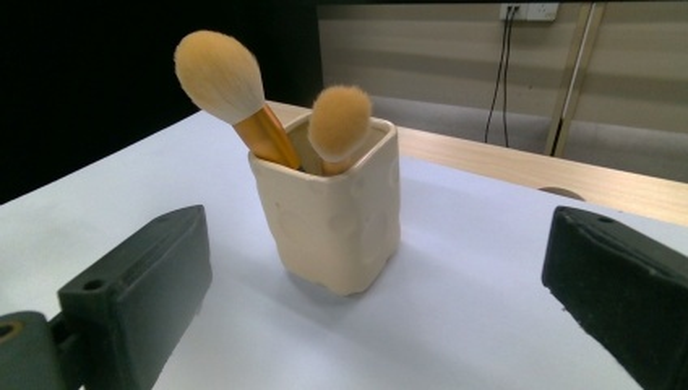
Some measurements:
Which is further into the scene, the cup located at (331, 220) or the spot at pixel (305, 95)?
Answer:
spot at pixel (305, 95)
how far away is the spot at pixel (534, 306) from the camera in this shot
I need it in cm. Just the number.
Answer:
23.6
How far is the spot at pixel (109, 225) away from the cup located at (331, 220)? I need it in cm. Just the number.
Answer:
28.5
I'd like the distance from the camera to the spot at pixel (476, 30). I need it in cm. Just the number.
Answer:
127.4
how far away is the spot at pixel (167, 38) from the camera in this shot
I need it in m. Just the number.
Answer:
0.863
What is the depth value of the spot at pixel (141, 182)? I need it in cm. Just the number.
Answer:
42.9
